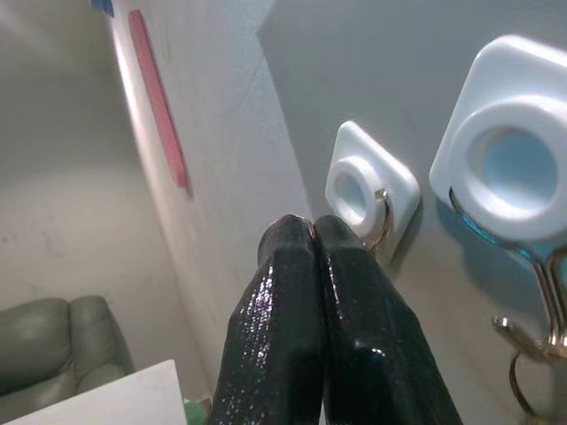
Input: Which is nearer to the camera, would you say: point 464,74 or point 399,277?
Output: Point 464,74.
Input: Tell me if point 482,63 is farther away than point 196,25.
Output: No.
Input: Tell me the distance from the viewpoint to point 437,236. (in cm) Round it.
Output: About 11 cm.
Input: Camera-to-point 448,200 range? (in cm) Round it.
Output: About 9 cm.
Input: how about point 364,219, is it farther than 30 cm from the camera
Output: No.
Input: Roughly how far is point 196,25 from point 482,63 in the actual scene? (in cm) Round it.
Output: About 28 cm.
